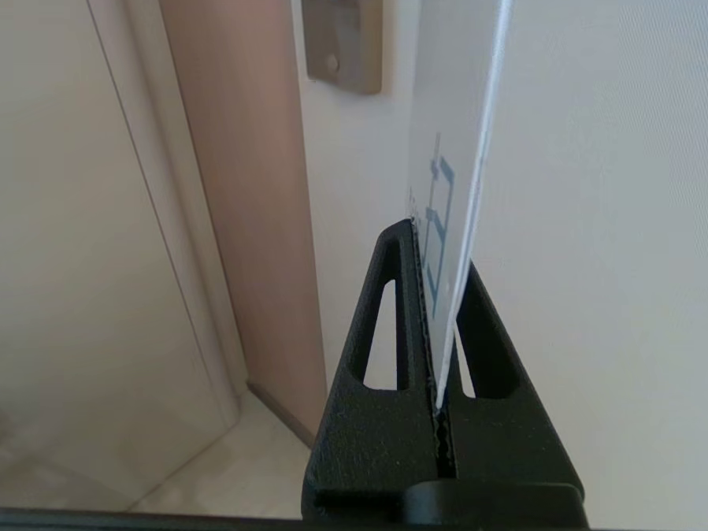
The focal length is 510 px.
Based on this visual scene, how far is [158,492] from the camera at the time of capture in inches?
39.91

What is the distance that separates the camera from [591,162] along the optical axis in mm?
315

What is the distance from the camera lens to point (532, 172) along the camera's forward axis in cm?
34.9

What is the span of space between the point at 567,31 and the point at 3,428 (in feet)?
2.77

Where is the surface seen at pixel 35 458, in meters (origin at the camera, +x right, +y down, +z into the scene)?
(-0.492, 0.299, 0.791)

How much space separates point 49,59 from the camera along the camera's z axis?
0.50m

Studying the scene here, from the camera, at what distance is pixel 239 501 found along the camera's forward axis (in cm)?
98.7

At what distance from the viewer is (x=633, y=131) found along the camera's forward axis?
0.29 metres

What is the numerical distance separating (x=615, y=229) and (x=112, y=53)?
1.670ft

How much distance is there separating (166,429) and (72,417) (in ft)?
0.60

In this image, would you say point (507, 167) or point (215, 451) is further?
point (215, 451)

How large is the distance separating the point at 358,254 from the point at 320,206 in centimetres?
6.9

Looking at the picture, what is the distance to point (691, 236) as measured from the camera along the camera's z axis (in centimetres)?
28.9

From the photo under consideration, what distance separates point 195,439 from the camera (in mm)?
1004

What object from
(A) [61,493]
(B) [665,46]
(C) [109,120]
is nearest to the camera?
(B) [665,46]

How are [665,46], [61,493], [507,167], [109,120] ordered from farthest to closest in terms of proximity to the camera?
[61,493], [109,120], [507,167], [665,46]

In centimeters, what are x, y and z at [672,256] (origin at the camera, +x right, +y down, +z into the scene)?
(19.5, -0.6, 30.4)

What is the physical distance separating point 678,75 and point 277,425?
3.253 feet

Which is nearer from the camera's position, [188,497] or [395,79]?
[395,79]

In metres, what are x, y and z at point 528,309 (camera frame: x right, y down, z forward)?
(0.143, 0.036, 0.412)

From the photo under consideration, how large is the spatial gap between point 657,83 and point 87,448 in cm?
92.7

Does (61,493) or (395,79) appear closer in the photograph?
(395,79)

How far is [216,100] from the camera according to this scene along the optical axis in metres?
0.60
